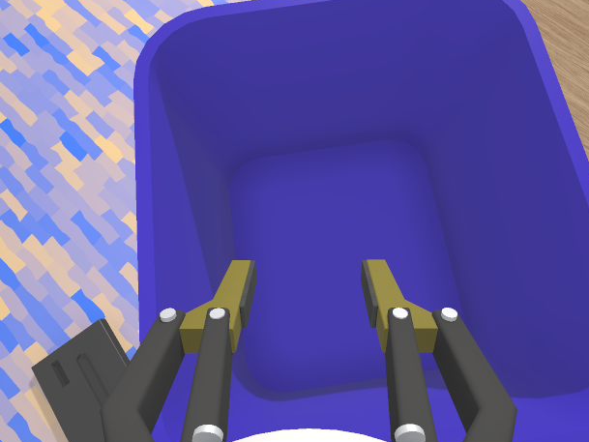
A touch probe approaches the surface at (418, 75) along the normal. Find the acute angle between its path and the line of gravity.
90 degrees
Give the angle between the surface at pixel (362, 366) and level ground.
0 degrees
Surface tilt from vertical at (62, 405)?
90 degrees
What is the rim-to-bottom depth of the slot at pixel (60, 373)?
5mm
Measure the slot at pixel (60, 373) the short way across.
7mm
